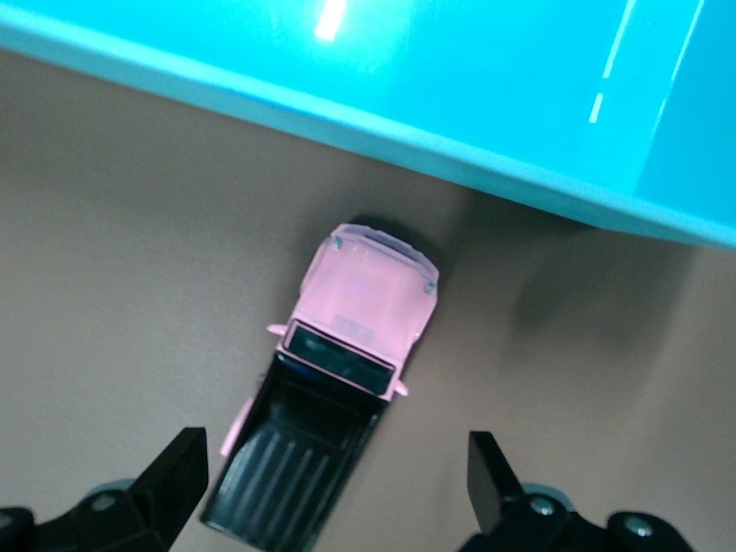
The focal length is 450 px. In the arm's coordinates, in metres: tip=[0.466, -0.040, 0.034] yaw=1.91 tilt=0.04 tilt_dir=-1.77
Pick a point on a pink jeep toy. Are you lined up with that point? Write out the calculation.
Pink jeep toy: at (334, 397)
Spot straight below the gripper: (341, 439)
Error right in the picture ≈ -0.001 m
Error up in the picture ≈ 0.017 m
Picture right, in the arm's axes = (cos(yaw), sin(yaw)) = (cos(1.91), sin(1.91)) = (-0.333, 0.943)
Picture up, in the arm's axes = (-sin(yaw), cos(yaw)) = (-0.943, -0.333)
Move = error right × picture right + error up × picture up = -0.001 × (-0.333, 0.943) + 0.017 × (-0.943, -0.333) = (-0.016, -0.007) m
New position = tip + move = (0.466, -0.040) + (-0.016, -0.007) = (0.450, -0.047) m
Length of the move = √((-0.016)² + (-0.007)²) = 0.017 m
Lined up (within 0.02 m)? 0.017 < 0.02, so yes
